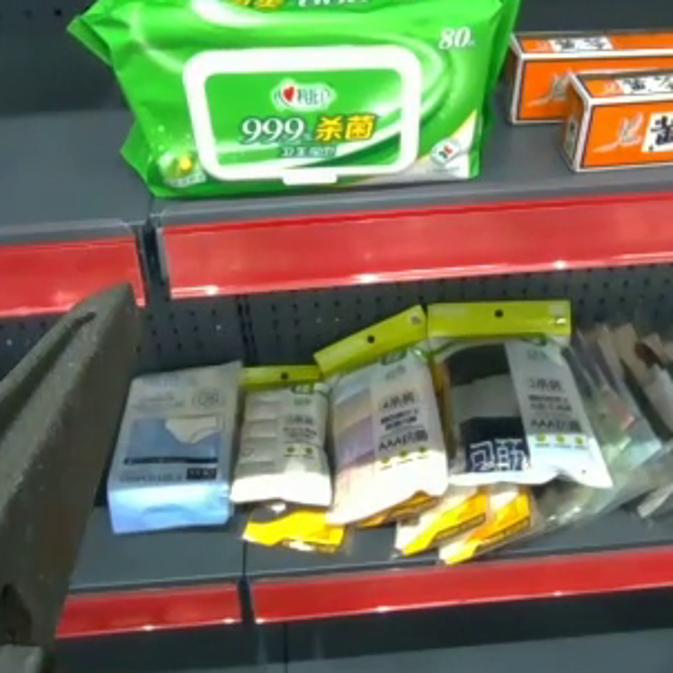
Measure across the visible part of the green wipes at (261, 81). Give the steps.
Real span: about 18.4 cm
Edge pixels: (123, 91), (497, 65)
Apparent span = sqrt((497 - 123)^2 + (91 - 65)^2) = 375 px
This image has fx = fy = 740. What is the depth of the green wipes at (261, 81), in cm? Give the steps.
Depth = focal length * real span / apparent span = 740 * 18.4 / 375 = 36.3 cm
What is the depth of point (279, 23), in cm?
33.8
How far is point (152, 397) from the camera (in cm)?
78.5
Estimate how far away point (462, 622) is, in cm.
98.2
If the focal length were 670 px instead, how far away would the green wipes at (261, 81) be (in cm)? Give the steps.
Depth = focal length * real span / apparent span = 670 * 18.4 / 375 = 32.9 cm
